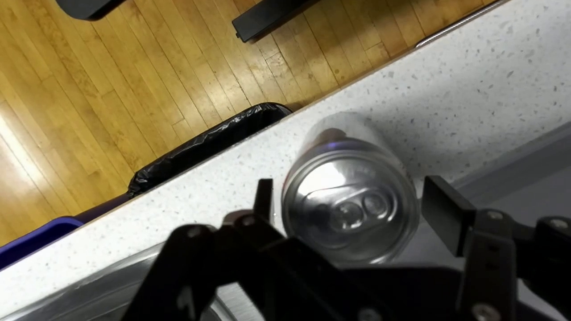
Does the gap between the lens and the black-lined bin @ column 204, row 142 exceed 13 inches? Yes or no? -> yes
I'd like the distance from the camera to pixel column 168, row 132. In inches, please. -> 43.3
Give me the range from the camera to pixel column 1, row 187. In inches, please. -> 49.7
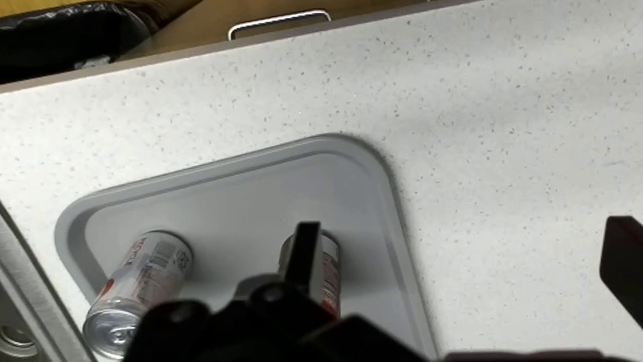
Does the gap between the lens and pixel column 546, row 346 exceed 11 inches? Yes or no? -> yes
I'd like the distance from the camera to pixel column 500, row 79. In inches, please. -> 16.3
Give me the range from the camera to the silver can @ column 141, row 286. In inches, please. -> 16.7
